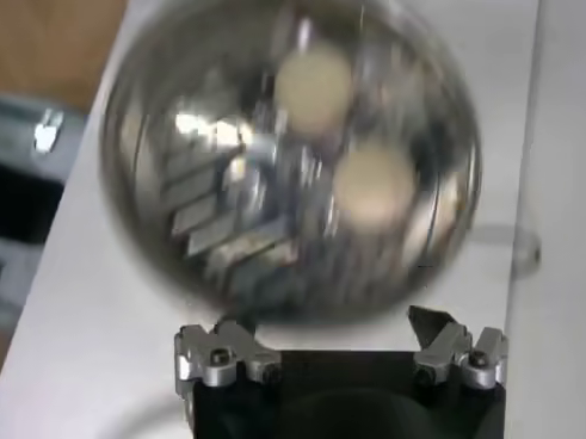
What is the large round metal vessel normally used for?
Holding or preparing food
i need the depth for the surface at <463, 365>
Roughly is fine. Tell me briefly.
Its depth is about 15 cm.
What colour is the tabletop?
The tabletop is white.
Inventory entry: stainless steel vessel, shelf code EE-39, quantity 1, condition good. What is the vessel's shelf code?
The shelf code is EE-39.
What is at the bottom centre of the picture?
It is a black robot gripper with metal-jointed fingers.
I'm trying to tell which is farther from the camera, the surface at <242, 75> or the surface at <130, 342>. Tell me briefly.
I think the surface at <130, 342>.
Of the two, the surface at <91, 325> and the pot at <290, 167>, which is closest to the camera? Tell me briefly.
That's the pot at <290, 167>.
